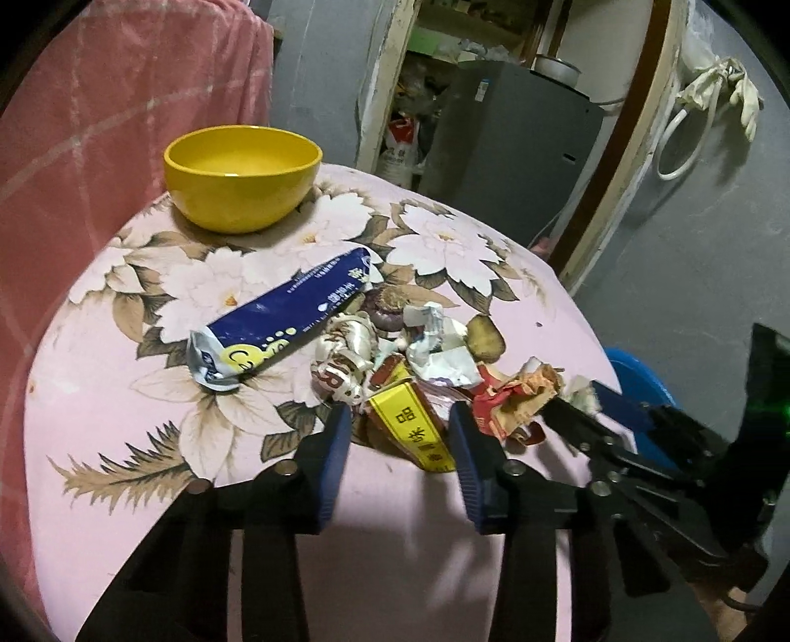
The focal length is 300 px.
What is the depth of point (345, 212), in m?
0.250
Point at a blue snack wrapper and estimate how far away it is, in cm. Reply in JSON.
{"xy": [231, 346], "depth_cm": 13.7}
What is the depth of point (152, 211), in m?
0.180
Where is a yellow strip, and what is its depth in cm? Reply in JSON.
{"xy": [401, 411], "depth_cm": 11.2}
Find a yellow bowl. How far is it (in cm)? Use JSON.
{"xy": [234, 179], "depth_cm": 15.5}
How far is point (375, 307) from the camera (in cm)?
19.8
